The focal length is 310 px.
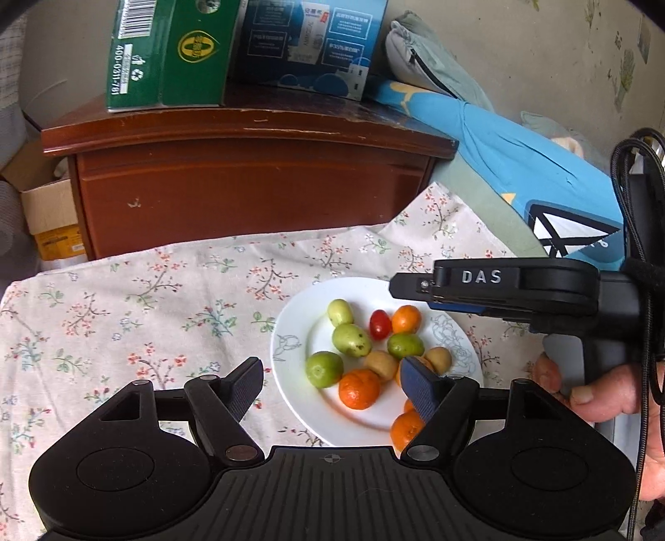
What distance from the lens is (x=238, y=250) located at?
0.337 meters

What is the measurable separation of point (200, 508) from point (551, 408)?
3.67 inches

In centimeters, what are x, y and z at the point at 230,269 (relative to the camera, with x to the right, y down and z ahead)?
(-10.9, -2.0, 31.6)

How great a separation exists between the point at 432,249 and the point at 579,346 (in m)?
0.311

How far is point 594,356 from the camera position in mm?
116

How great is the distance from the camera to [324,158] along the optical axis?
0.329 metres

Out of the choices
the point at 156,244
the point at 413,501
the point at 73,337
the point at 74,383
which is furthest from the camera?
the point at 156,244

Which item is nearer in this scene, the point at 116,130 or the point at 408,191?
the point at 116,130

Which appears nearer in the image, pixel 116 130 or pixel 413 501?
pixel 413 501

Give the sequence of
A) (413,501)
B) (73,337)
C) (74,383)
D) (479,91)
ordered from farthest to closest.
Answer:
(479,91) > (73,337) > (74,383) > (413,501)

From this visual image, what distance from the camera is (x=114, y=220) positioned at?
0.265 metres

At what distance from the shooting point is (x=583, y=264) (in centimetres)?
9.8

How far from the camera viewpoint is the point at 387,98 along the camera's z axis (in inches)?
18.92

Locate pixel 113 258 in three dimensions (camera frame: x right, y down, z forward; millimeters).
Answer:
(-249, -33, 286)

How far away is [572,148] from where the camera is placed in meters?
0.408

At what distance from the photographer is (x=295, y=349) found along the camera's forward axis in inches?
10.14

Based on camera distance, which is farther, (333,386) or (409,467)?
(333,386)

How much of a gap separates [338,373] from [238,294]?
13.6cm

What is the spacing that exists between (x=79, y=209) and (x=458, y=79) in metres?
0.556

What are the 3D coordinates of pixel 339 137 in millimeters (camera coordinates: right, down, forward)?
(6, -158, 302)

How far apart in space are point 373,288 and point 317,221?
12.0 centimetres

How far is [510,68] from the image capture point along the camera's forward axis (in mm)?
710

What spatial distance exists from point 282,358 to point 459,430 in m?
0.192
